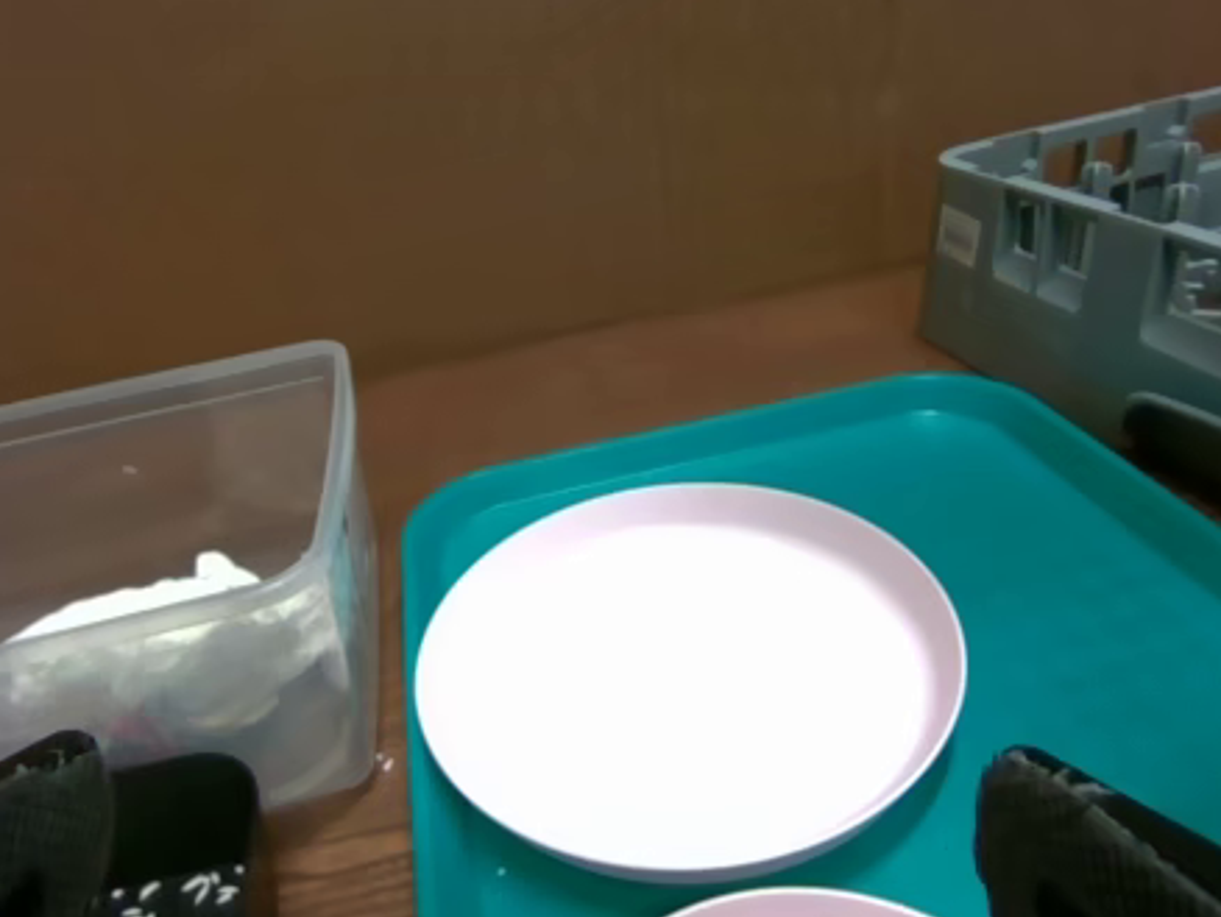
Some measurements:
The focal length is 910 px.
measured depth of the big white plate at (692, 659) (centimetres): 33.2
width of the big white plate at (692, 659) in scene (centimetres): 18.0
